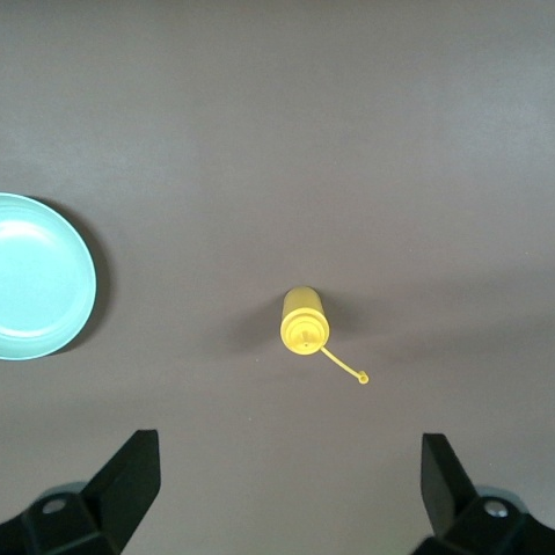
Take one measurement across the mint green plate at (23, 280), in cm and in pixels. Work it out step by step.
True size ≈ 19.3 cm
Opposite edges: (23, 197), (23, 358)
Size in the image = 358 - 197 = 161 px
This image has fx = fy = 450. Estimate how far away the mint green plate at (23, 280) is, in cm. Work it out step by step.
Depth = focal length · true size / size in the image = 450 · 19.3 / 161 = 53.9 cm
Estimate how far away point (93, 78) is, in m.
0.514
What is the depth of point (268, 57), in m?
0.524
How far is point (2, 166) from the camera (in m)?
0.522
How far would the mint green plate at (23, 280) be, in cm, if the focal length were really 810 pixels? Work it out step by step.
Depth = focal length · true size / size in the image = 810 · 19.3 / 161 = 97.1 cm
